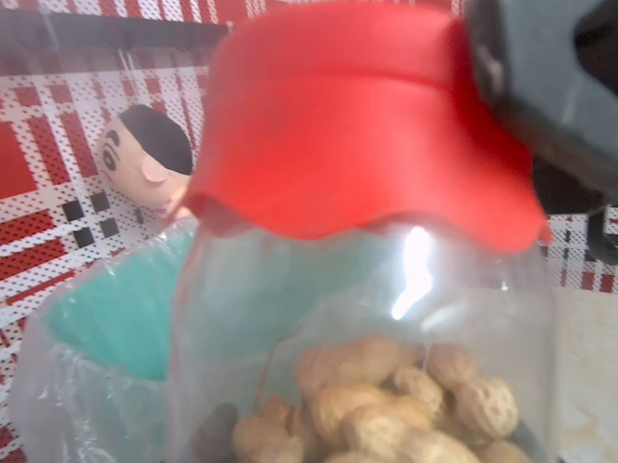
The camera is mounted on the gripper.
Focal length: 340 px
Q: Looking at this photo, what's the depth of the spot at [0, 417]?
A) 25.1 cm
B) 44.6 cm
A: B)
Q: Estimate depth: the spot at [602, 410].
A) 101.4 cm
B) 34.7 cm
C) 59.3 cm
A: B)
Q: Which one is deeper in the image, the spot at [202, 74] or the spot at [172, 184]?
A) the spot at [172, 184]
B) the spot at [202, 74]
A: B)
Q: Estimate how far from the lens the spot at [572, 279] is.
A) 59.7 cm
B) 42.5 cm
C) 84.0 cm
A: A)
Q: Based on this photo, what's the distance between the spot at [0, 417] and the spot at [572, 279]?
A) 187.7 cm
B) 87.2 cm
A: B)
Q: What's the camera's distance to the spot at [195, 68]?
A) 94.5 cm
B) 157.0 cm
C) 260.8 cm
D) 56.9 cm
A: D)
